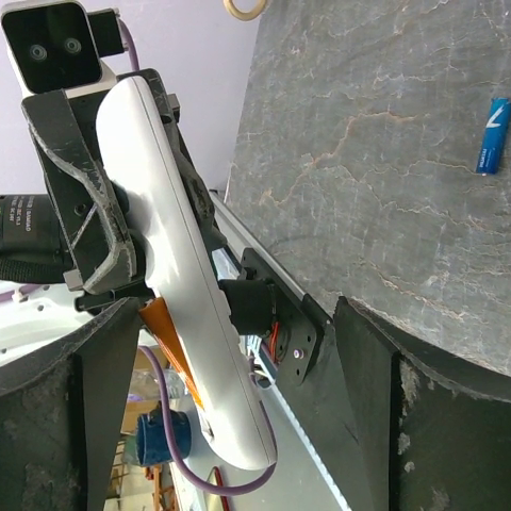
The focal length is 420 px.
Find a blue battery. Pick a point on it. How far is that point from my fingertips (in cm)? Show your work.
Where the fingertips would meet: at (235, 307), depth ≈ 14.9 cm
Blue battery: at (500, 109), depth ≈ 23.1 cm
Ahead = object depth - fingertip depth = 23.1 - 14.9 = 8.2 cm
Right of the fingertips ≈ 14.8 cm
Down from the fingertips ≈ -10.1 cm
Straight-line distance = sqrt(ahead^2 + right^2 + down^2) = sqrt(8.2^2 + 14.8^2 + (-10.1)^2) = 19.7 cm
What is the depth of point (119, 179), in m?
0.14
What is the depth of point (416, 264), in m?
0.29
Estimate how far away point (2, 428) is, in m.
0.06
